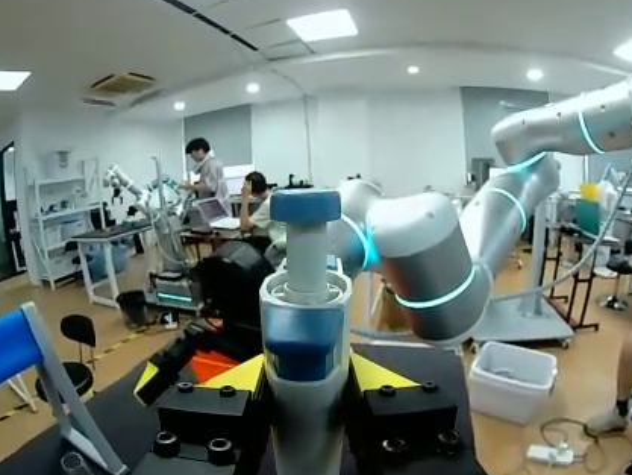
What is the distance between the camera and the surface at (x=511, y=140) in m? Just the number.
0.49
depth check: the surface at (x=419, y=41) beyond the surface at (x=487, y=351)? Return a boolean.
true
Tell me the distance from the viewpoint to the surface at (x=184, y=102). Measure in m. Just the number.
4.79
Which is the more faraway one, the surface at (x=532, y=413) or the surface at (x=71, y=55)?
surface at (x=71, y=55)
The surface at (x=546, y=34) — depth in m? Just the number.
2.19
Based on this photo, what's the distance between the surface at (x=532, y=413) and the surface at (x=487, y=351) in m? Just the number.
0.44
